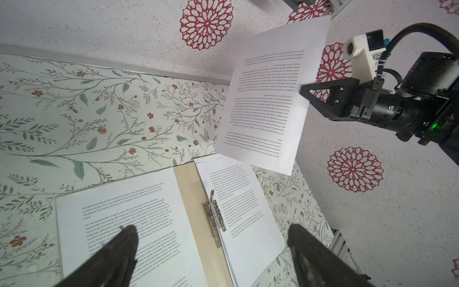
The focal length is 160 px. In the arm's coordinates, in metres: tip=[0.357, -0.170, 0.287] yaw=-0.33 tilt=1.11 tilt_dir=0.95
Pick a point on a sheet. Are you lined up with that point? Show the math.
Sheet: at (279, 57)
Where the gripper would land if lowered straight down: (136, 246)
Gap right in the image: about 0.168 m
Gap up in the image: about 0.324 m
Image right, in the arm's axes = (cos(yaw), sin(yaw)) = (cos(-0.33), sin(-0.33)) = (0.946, -0.324)
Image up, in the arm's axes = (-sin(yaw), cos(yaw)) = (0.324, 0.946)
Move = gap right * image right + gap up * image up = 0.168 * (0.946, -0.324) + 0.324 * (0.324, 0.946) = (0.264, 0.252) m
New position = tip + move = (0.357, -0.170) + (0.264, 0.252) = (0.621, 0.082) m
Length of the move = sqrt(0.264^2 + 0.252^2) = 0.365 m
Lined up (within 0.02 m)? 0.365 >= 0.02, so no
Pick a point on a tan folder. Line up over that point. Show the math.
Tan folder: at (193, 195)
Where the gripper would land if lowered straight down: (136, 246)
Gap right in the image: about 0.107 m
Gap up in the image: about 0.102 m
Image right, in the arm's axes = (cos(yaw), sin(yaw)) = (cos(-0.33), sin(-0.33)) = (0.946, -0.324)
Image up, in the arm's axes = (-sin(yaw), cos(yaw)) = (0.324, 0.946)
Move = gap right * image right + gap up * image up = 0.107 * (0.946, -0.324) + 0.102 * (0.324, 0.946) = (0.134, 0.062) m
New position = tip + move = (0.357, -0.170) + (0.134, 0.062) = (0.491, -0.108) m
Length of the move = sqrt(0.134^2 + 0.062^2) = 0.148 m
Lined up already (within 0.02 m)? 0.148 >= 0.02, so no
